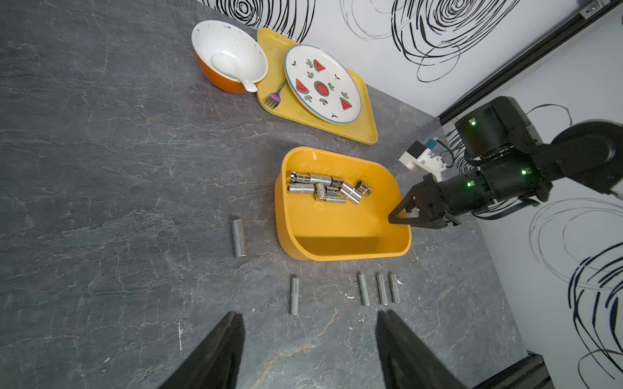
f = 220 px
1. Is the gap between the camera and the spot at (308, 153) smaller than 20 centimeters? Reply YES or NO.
NO
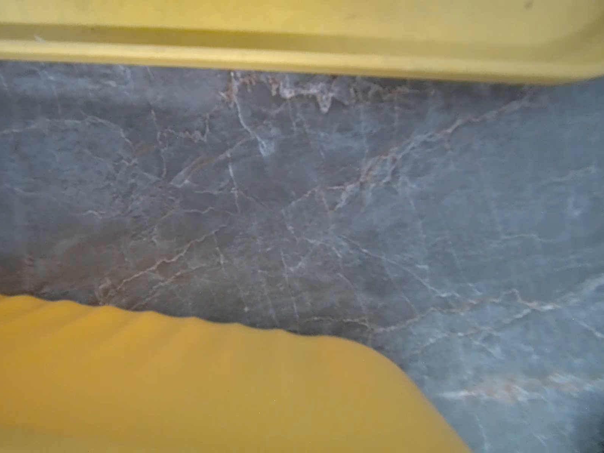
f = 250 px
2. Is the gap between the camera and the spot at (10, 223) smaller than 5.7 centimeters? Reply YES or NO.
NO
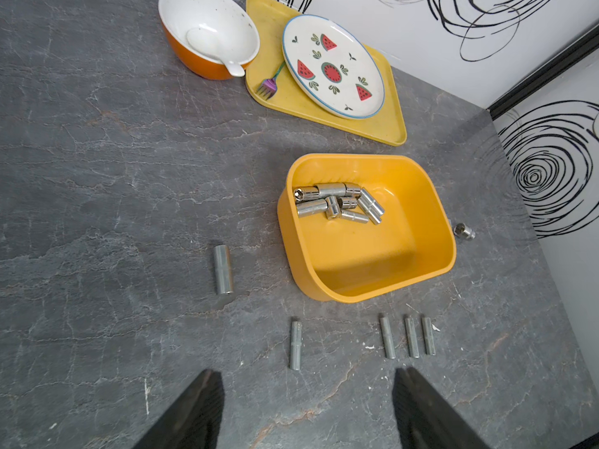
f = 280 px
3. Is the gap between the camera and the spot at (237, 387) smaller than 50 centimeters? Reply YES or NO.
YES
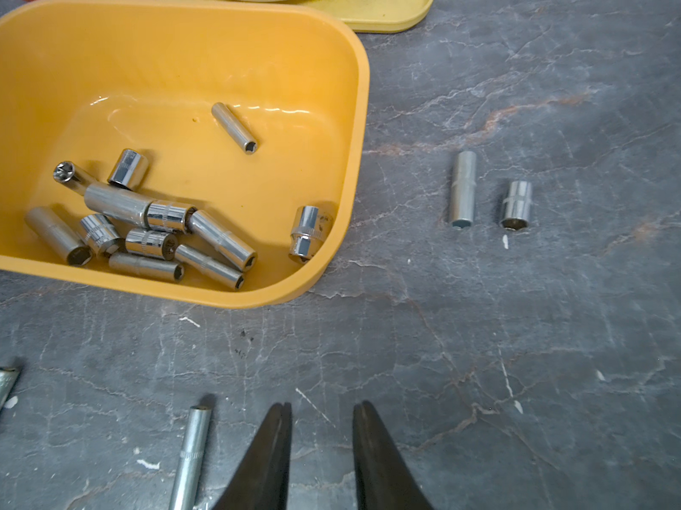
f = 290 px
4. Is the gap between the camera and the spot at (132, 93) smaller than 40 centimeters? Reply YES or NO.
YES
